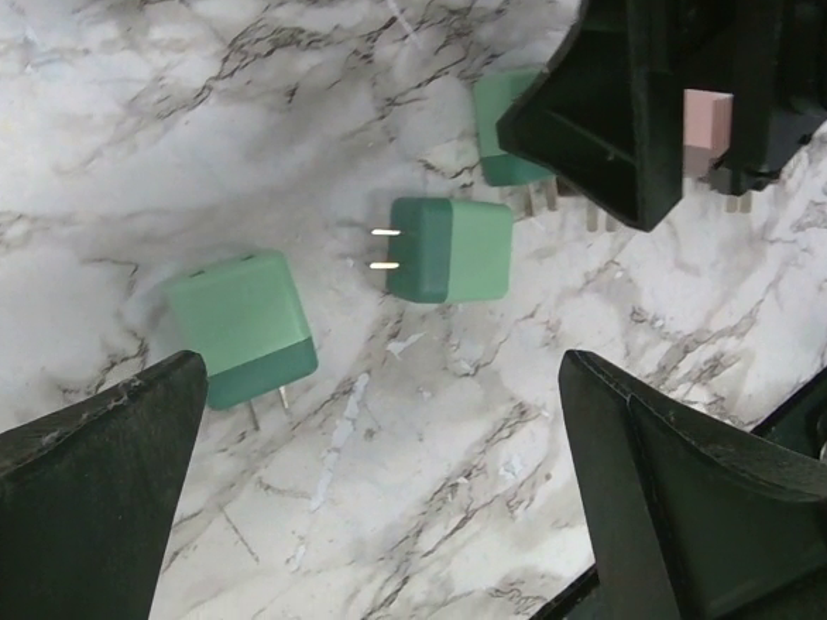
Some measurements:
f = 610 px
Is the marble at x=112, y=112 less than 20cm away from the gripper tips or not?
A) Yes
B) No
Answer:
A
